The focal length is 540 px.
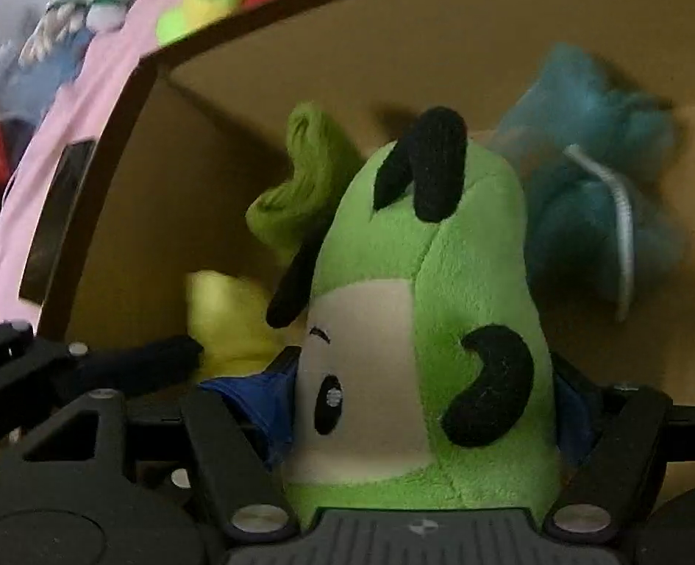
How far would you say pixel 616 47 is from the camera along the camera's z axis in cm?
19.1

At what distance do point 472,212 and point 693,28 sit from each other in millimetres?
154

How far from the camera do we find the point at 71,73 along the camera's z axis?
1.894ft

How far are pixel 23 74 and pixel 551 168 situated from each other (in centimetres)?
68.8

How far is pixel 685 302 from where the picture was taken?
18.2 cm

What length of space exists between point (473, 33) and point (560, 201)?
8.1 cm

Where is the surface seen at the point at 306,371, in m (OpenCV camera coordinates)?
(-0.009, 0.018, 0.112)

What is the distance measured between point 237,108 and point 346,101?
6.0 cm

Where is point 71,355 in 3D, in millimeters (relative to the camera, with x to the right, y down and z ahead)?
(-90, 25, 162)

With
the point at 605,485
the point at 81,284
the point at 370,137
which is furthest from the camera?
the point at 370,137

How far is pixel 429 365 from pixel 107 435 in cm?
5.6

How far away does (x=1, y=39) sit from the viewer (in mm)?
628

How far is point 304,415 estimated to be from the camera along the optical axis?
10.8 centimetres

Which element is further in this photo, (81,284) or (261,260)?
(261,260)

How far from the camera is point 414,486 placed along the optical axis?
92 millimetres

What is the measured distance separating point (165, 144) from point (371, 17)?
0.386 feet

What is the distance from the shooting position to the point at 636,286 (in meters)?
0.186

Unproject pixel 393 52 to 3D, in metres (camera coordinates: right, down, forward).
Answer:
(0.018, -0.099, 0.223)

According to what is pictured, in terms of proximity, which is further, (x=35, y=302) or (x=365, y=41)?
(x=35, y=302)

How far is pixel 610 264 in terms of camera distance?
0.591 ft

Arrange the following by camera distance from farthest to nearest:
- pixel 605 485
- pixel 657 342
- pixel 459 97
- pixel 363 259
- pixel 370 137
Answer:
pixel 370 137 > pixel 459 97 > pixel 657 342 > pixel 363 259 > pixel 605 485

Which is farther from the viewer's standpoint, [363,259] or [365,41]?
[365,41]

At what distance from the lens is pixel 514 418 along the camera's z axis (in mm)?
92
